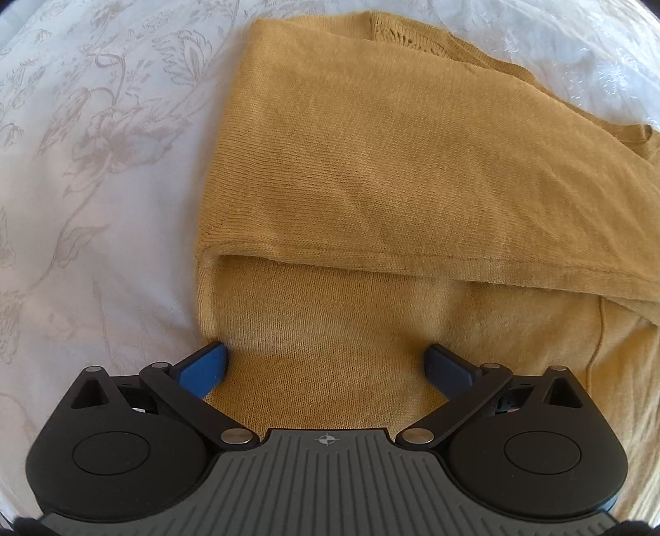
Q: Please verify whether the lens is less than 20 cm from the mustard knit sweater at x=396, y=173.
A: yep
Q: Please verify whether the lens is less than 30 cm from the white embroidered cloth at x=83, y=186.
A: yep
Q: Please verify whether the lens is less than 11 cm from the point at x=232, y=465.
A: yep
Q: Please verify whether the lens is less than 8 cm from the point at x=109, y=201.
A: nope
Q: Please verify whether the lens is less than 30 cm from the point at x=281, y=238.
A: yep
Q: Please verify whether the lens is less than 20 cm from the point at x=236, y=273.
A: yep
